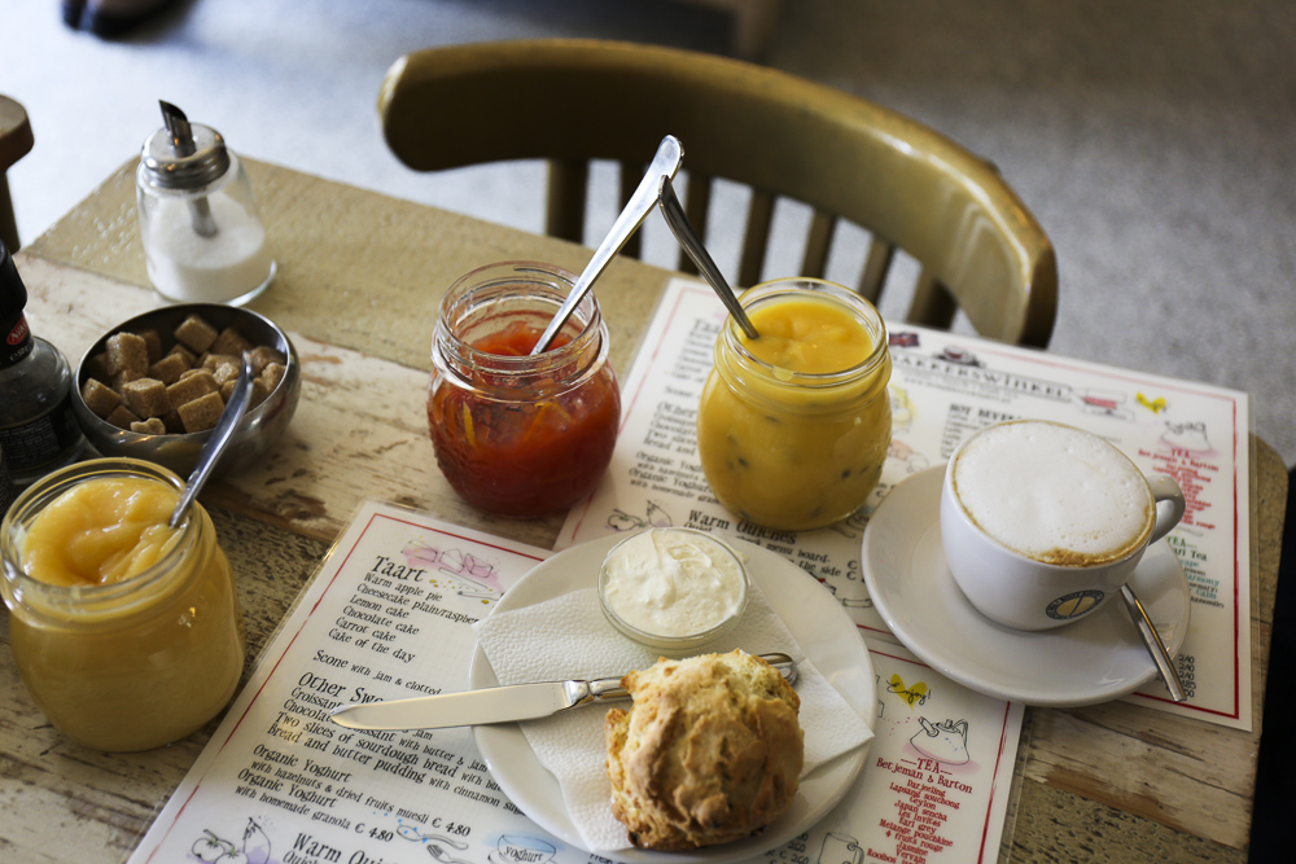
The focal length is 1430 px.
Input: Find the true width of the glass jar of lemon curd located at (796,406). (in cm) Leave out the unit.
Output: 9.0
Input: How long is the white plate located at (1006,649) physically? (in cm) Leave out the unit.
Output: 14.8
Input: depth from camera for the butter knife located at (498,705)
(in cm) Leave out the unit.
Output: 60.8
Input: What's the physical length of the butter knife located at (498,705)? (in cm) Leave out the unit.
Output: 19.6
